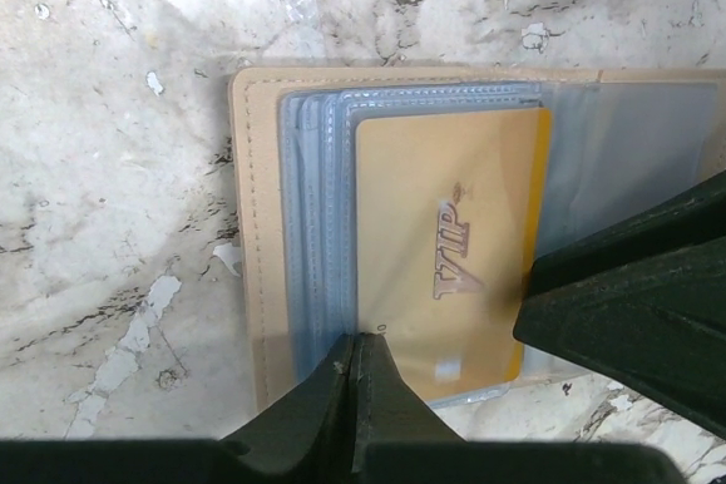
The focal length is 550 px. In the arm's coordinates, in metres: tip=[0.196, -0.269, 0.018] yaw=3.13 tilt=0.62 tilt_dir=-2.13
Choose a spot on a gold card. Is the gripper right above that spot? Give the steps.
Gold card: pixel (450, 167)
Spot straight below the gripper: (344, 328)
Error right in the picture ~ 0.026 m
Error up in the picture ~ 0.047 m
Picture right, in the arm's axes = (cos(yaw), sin(yaw)) = (cos(3.13), sin(3.13)) = (-1.000, 0.012)
Picture up, in the arm's axes = (-sin(yaw), cos(yaw)) = (-0.012, -1.000)
Move = error right * picture right + error up * picture up = 0.026 * (-1.000, 0.012) + 0.047 * (-0.012, -1.000) = (-0.027, -0.047) m
Target = tip + move = (0.196, -0.269) + (-0.027, -0.047) = (0.169, -0.316) m
Distance to move = sqrt((-0.027)**2 + (-0.047)**2) = 0.054 m
Lined up (within 0.02 m)? 0.054 >= 0.02, so no
